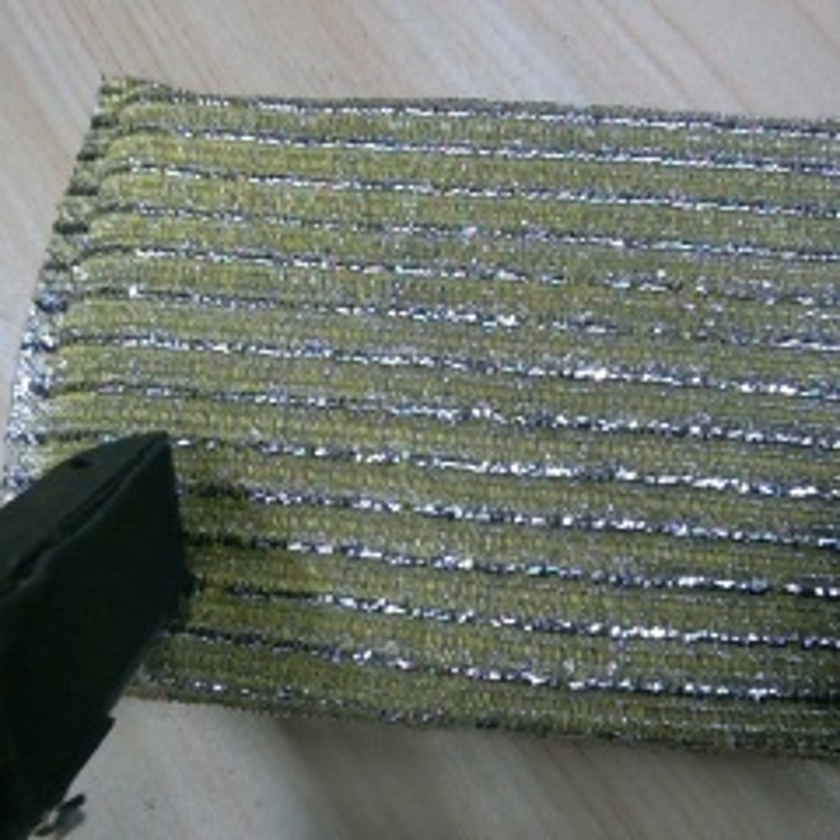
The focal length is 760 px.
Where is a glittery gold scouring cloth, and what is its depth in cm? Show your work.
Position in the image: (516, 341)
Edge pixels: (472, 723), (504, 105)
Size in the image = √((504 - 472)² + (723 - 105)²) = 619 px
Real size ≈ 8.1 cm
Depth = focal length · real size / size in the image = 760 · 8.1 / 619 = 9.9 cm
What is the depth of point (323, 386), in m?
0.094
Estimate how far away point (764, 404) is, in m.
0.091
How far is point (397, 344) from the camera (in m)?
0.096
